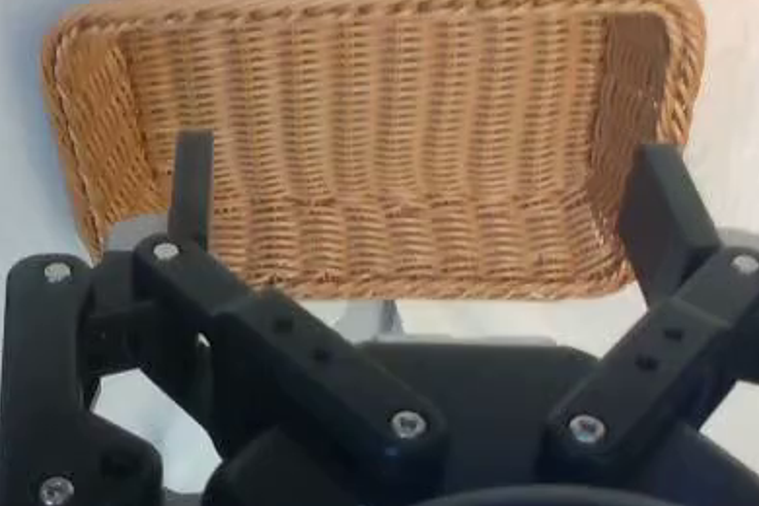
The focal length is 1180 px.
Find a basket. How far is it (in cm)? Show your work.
Pixel: (88, 100)
Opposite edges: (53, 129), (687, 129)
Apparent span = 687 - 53 = 634 px
Physical span: about 29.6 cm
Depth = focal length * physical span / apparent span = 1180 * 29.6 / 634 = 55.1 cm
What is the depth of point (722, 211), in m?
0.66
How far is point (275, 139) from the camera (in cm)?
62.6
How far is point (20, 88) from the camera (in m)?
0.63
